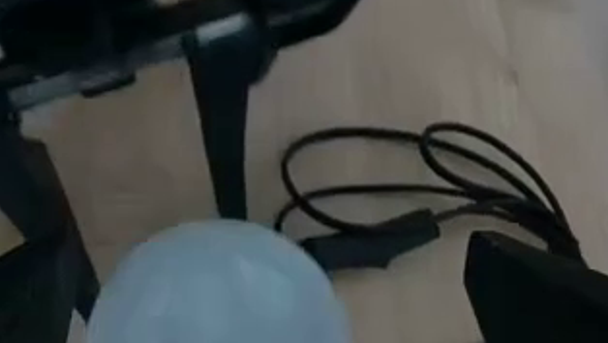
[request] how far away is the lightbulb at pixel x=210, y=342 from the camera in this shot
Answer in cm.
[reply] about 12.9 centimeters
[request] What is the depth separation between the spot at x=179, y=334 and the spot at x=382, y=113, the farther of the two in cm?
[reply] about 19.3 centimeters
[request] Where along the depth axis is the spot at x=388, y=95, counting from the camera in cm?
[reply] about 32.6 centimeters
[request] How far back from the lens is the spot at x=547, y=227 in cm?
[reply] about 30.7 centimeters
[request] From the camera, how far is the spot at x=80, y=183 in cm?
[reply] about 28.0 centimeters
